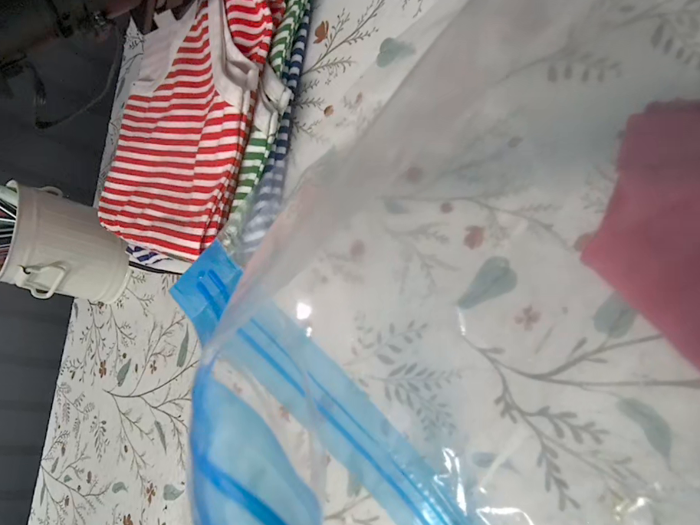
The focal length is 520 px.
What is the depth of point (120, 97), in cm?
65.0
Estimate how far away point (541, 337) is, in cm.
22.8
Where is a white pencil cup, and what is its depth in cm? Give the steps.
Position in the image: (66, 256)
Edge pixels: (48, 297), (85, 205)
Size in the image = √((85 − 48)² + (297 − 205)²) = 99 px
Real size ≈ 9.1 cm
Depth = focal length × real size / size in the image = 520 × 9.1 / 99 = 47.8 cm
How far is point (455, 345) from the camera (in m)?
0.257
